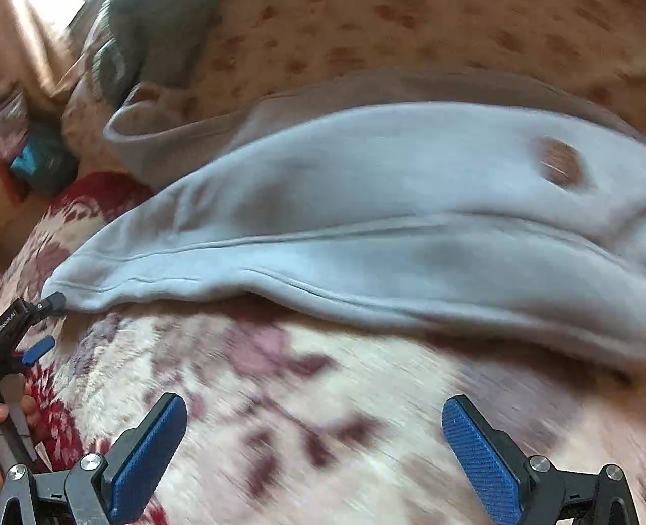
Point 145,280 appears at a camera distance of 26cm.
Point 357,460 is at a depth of 11cm.
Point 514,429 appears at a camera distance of 10cm.
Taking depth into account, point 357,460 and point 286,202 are 16cm apart.
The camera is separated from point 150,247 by 29cm.
